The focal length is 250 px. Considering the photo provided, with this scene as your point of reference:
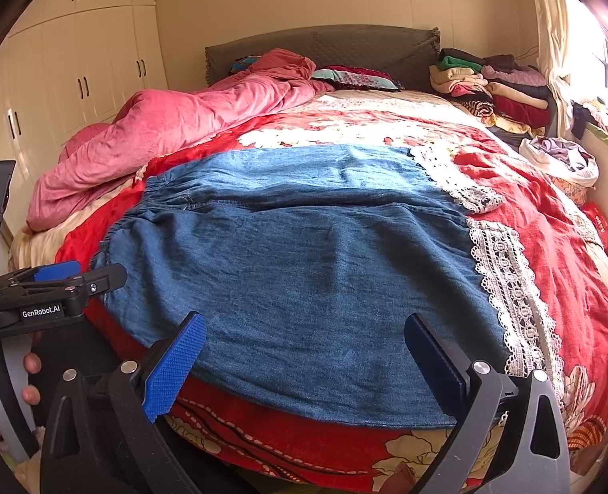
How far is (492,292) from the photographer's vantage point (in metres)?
0.16

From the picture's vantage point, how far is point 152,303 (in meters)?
0.18

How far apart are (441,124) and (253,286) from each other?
69.2 cm

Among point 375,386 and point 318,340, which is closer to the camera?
point 375,386

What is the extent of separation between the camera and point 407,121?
578 mm

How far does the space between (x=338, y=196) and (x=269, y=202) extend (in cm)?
7.5

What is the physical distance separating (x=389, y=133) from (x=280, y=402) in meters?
0.52

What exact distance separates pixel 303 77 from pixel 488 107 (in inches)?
48.34

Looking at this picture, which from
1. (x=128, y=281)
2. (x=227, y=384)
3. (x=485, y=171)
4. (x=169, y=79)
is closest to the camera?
(x=227, y=384)

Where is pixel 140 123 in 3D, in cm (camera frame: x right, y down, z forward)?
(-39.2, -29.6, 43.9)

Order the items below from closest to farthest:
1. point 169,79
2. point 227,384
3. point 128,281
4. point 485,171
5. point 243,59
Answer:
point 227,384 → point 128,281 → point 485,171 → point 243,59 → point 169,79

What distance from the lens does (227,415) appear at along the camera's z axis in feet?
0.49

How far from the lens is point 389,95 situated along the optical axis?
1179 millimetres

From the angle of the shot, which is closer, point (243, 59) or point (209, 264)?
point (209, 264)

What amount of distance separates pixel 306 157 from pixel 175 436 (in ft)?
1.35

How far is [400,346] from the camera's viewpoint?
146 mm

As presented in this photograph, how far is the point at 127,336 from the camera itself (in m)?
0.18

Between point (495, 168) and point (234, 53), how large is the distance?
7.872 feet

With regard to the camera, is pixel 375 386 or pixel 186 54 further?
pixel 186 54

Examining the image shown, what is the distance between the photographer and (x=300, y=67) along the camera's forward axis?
1290mm

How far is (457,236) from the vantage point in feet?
0.67

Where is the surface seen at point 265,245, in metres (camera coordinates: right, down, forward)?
(-0.035, -0.001, 0.224)

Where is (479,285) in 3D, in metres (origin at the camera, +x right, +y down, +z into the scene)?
(0.147, 0.032, 0.166)
